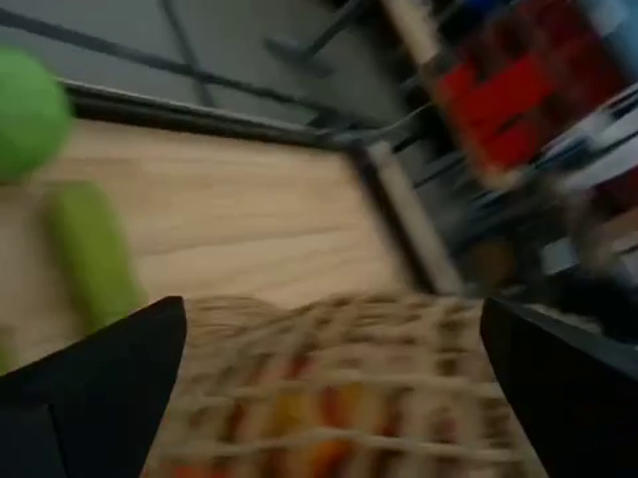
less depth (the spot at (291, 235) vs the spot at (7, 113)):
The spot at (7, 113)
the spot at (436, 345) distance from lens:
202 mm
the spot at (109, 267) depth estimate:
277 mm
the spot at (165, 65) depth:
1866 mm
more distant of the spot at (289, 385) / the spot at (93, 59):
The spot at (93, 59)
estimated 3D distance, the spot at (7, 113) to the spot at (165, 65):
1836 mm
